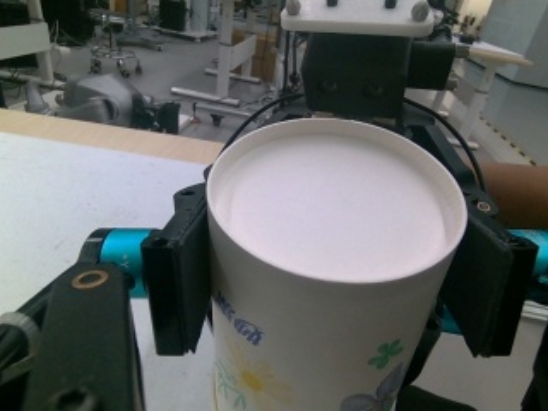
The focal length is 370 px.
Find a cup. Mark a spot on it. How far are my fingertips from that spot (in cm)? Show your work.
Where the fingertips would meet: at (319, 229), depth ≈ 11.4 cm
Cup: at (336, 223), depth ≈ 7.9 cm
Ahead = object depth − fingertip depth = 7.9 − 11.4 = -3.5 cm
Right of the fingertips ≈ 0.1 cm
Down from the fingertips ≈ -0.4 cm
Straight-line distance = √(ahead² + right² + down²) = √((-3.5)² + 0.1² + (-0.4)²) = 3.5 cm
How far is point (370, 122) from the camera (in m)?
0.161
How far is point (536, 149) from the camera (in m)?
2.849
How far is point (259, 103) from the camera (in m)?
2.726
